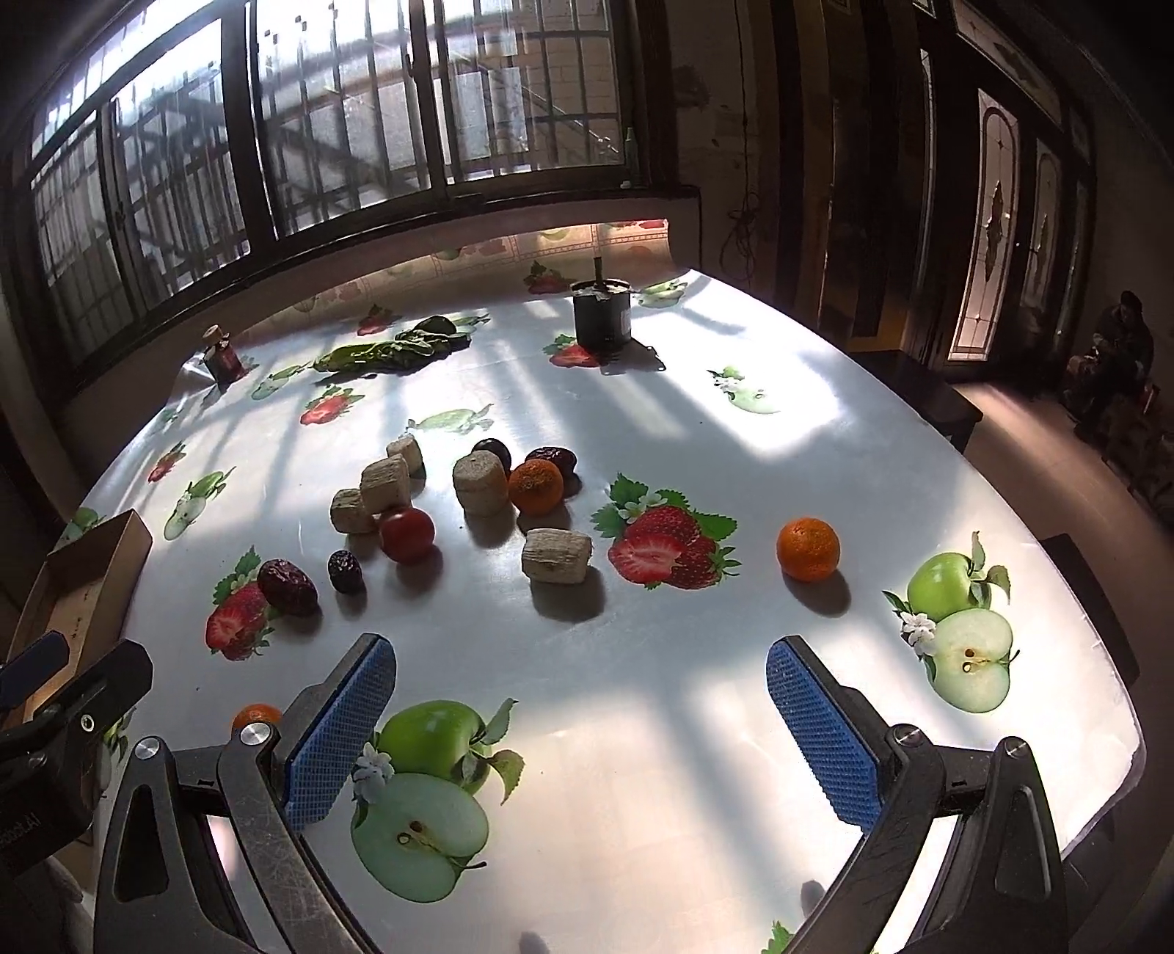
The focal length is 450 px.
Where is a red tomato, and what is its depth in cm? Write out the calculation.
Position in the image: (405, 531)
Edge pixels: (407, 508), (407, 563)
Size in pixels = 563 − 508 = 55 px
Real size ≈ 3.0 cm
Depth = focal length × real size / size in pixels = 450 × 3.0 / 55 = 24.5 cm
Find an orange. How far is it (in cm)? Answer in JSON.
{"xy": [808, 544], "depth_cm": 19.5}
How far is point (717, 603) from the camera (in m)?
0.20
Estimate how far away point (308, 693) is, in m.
0.08
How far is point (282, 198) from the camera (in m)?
0.95
